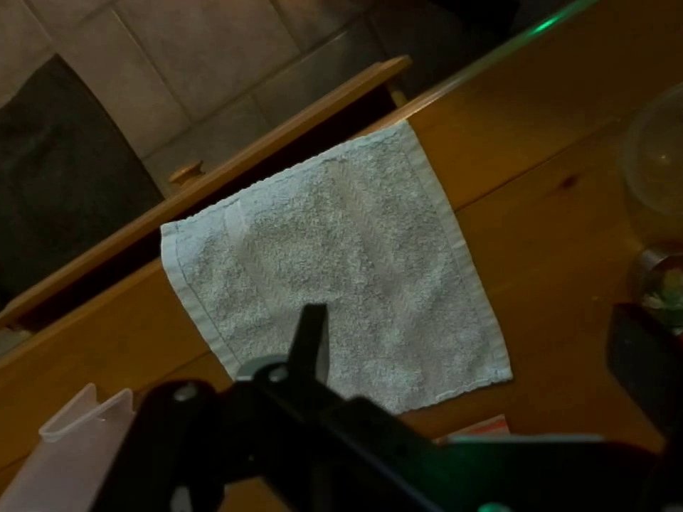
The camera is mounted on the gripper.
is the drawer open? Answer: yes, it's partly open
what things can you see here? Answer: a cloth, a wooden table with a drawer, a clear plastic container, some glassware, floor tiles, black gripper parts
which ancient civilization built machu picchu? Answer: the inca
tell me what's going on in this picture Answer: a pale cloth lies flat on a wooden surface beside an open drawer, with a tiled floor behind and dark gripper parts in the foreground.
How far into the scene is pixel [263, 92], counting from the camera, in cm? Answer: 124.6 centimeters.
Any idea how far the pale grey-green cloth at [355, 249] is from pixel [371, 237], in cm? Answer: 1.5 centimeters.
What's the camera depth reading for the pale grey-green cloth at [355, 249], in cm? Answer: 41.1 centimeters.
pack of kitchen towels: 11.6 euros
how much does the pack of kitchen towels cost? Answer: the pack of kitchen towels costs 11.6 euros.
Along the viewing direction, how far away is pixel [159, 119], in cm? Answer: 128.5 centimeters.
